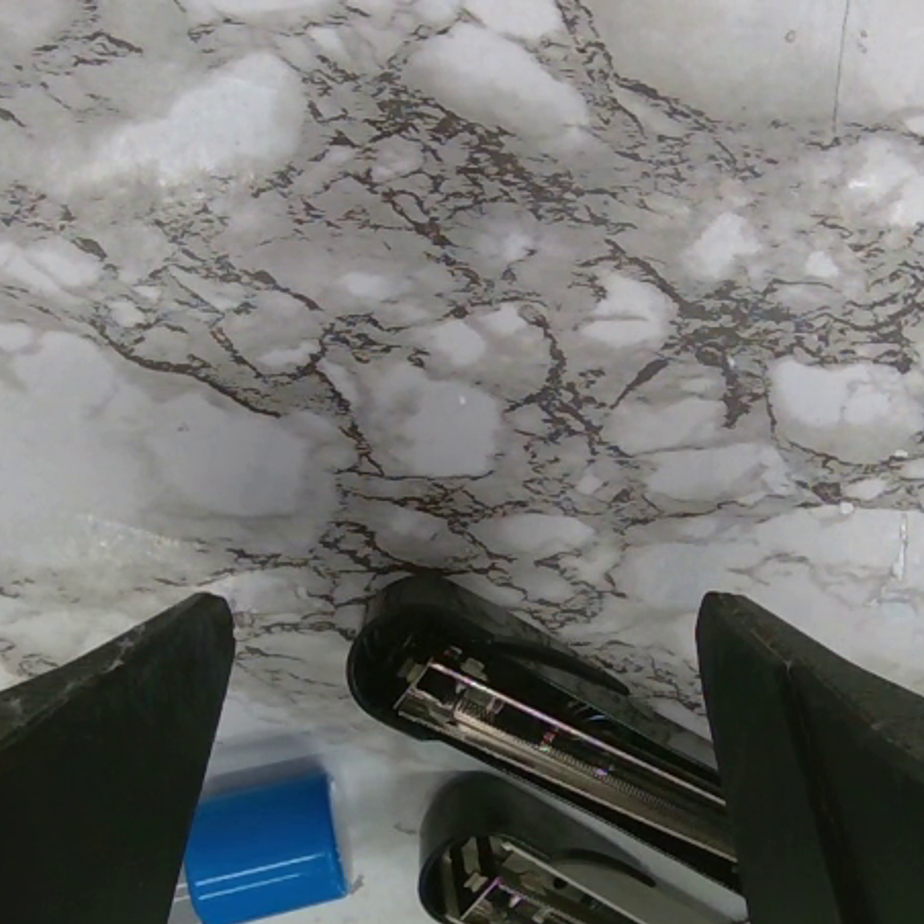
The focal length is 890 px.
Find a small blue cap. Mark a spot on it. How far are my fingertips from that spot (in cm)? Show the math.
Where the fingertips would meet: at (467, 613), depth ~ 14.9 cm
Small blue cap: at (264, 849), depth ~ 18.6 cm
Ahead = object depth - fingertip depth = 18.6 - 14.9 = 3.7 cm
Right of the fingertips ~ -4.5 cm
Down from the fingertips ~ 5.5 cm
Total distance = sqrt(ahead**2 + right**2 + down**2) = sqrt(3.7**2 + (-4.5)**2 + 5.5**2) = 8.0 cm
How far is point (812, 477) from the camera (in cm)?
20.5
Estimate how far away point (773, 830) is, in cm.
11.2
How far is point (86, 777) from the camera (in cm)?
9.5
